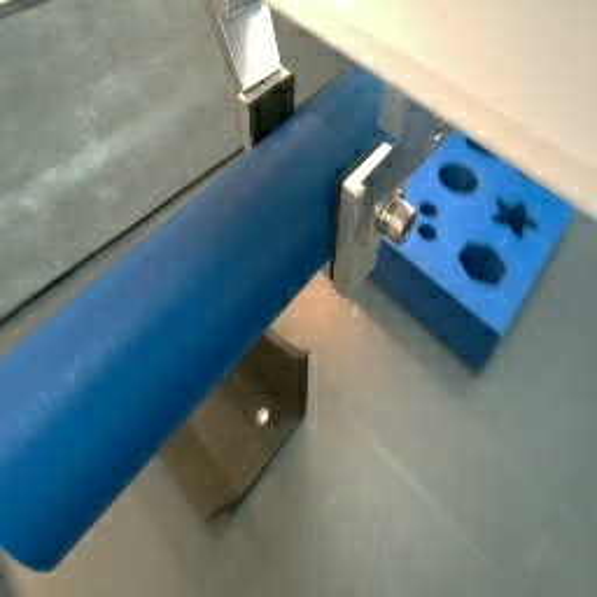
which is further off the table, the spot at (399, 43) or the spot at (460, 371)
The spot at (399, 43)
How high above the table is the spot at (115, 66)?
9.7 centimetres
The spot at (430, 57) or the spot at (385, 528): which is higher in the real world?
The spot at (430, 57)
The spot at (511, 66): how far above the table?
27.1 centimetres
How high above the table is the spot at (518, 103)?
26.8 centimetres
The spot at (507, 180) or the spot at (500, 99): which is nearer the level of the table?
The spot at (507, 180)
